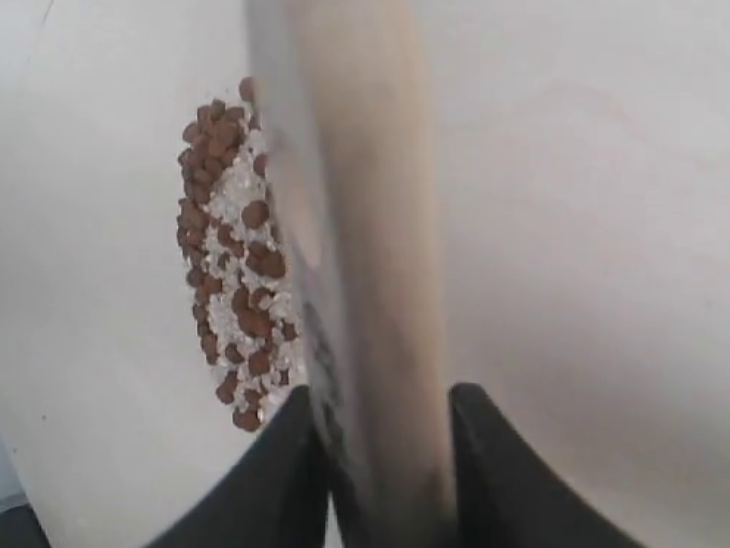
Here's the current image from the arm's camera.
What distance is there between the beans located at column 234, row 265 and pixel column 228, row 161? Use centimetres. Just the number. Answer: 3.5
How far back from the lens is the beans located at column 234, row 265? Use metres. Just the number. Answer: 0.249
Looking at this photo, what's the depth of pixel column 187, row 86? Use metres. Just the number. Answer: 0.279
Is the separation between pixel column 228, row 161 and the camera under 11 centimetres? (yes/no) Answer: no
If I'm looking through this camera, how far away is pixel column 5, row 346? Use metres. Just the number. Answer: 0.580
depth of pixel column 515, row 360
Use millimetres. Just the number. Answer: 161
